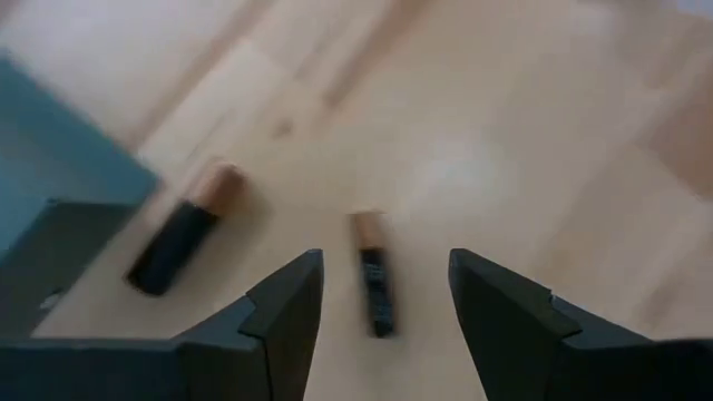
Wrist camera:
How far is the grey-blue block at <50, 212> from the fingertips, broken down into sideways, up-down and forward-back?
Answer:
left: 8.8 cm, up: 2.2 cm, back: 1.3 cm
